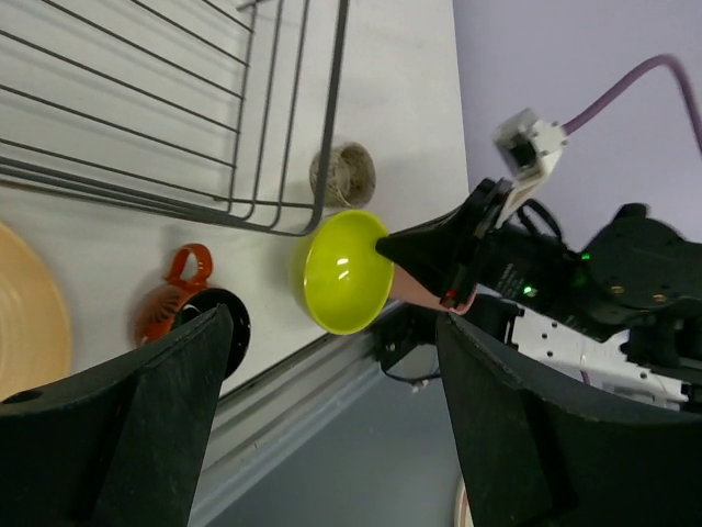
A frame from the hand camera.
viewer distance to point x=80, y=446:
68 millimeters.
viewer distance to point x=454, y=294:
359 millimeters.
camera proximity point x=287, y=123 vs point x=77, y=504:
Point x=77, y=504.
